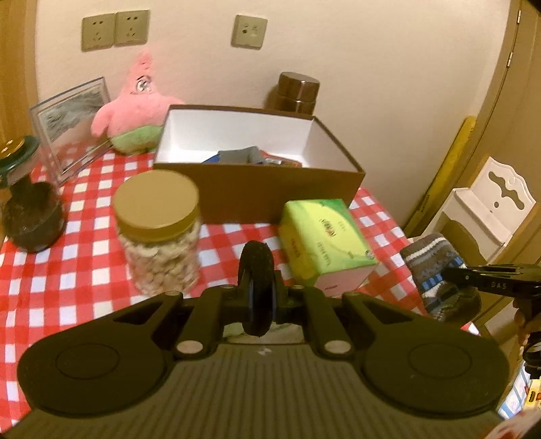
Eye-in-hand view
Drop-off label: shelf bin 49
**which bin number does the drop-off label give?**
bin 49

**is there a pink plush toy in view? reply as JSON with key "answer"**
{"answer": "yes"}

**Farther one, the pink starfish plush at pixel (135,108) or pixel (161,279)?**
The pink starfish plush at pixel (135,108)

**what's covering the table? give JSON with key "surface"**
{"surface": "red and white checkered tablecloth"}

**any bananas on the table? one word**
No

